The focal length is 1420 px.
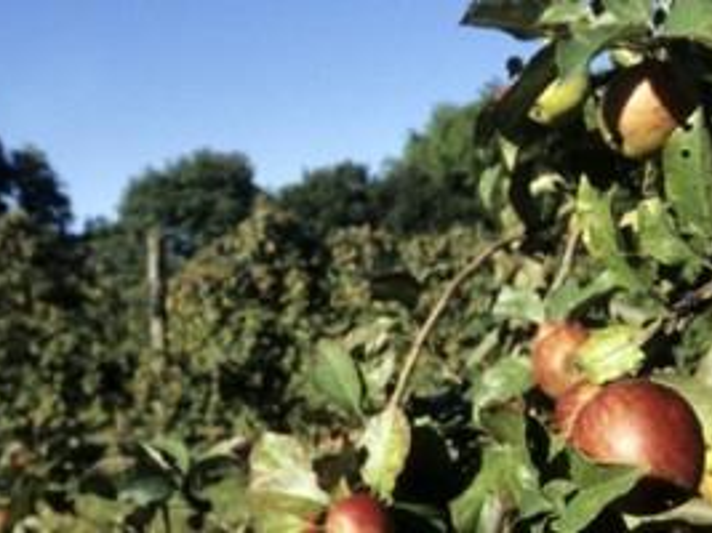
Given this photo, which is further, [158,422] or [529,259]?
[158,422]

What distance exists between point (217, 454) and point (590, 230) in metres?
0.59

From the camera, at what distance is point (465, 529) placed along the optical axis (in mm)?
1098

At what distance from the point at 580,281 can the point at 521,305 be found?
0.06m

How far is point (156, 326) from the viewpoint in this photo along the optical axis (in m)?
9.53

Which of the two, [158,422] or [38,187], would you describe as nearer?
[158,422]

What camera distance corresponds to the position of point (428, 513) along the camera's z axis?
1.13m

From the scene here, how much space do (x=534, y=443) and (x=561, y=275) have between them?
0.40 meters

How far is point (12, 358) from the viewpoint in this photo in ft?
35.5

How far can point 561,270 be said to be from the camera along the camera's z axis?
1.39 metres

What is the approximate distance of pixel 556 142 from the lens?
4.86 ft

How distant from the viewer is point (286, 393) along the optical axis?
662 cm

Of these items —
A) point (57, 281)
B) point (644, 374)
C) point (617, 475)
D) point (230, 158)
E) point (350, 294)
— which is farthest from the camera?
point (230, 158)

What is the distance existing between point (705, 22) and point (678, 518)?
413mm

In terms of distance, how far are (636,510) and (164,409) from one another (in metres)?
8.10

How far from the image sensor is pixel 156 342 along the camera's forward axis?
377 inches

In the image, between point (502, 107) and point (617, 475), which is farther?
point (502, 107)

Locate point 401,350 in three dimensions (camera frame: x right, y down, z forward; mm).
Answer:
(62, 114, 1939)

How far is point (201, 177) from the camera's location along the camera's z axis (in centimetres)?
3205

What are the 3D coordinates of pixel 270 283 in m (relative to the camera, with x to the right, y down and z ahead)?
(-0.42, 0.09, 7.02)

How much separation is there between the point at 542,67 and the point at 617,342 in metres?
0.23

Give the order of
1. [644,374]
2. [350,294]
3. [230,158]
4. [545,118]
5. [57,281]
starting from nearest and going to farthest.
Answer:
[644,374] → [545,118] → [350,294] → [57,281] → [230,158]

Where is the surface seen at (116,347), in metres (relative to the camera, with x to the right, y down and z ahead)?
(-1.78, 0.60, 10.65)
